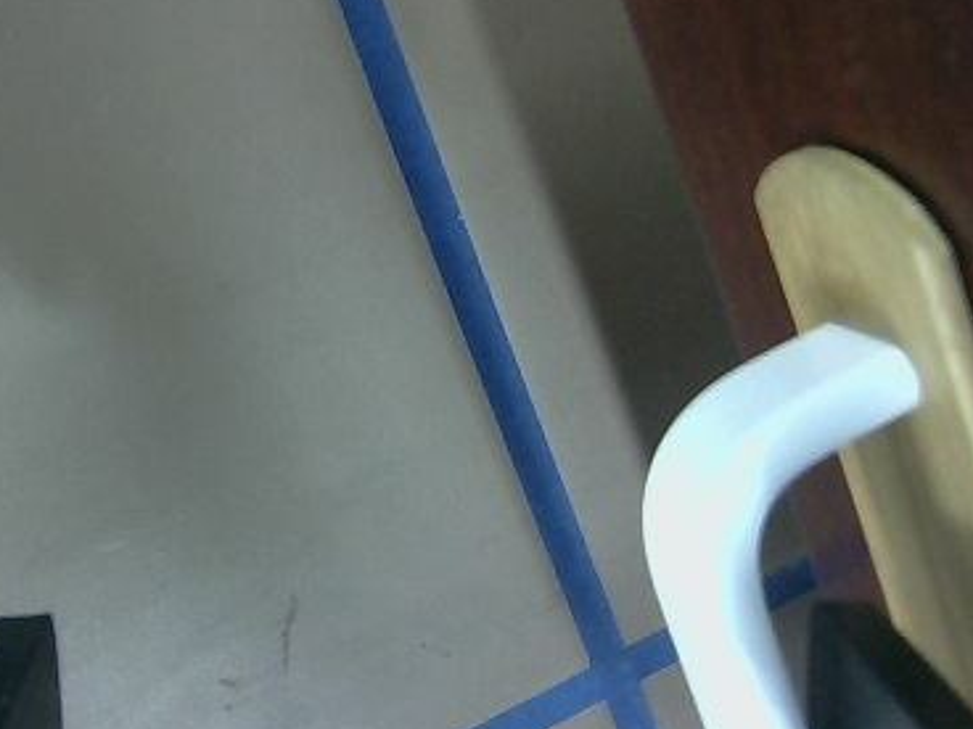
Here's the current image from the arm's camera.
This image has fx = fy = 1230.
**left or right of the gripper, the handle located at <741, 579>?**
Right

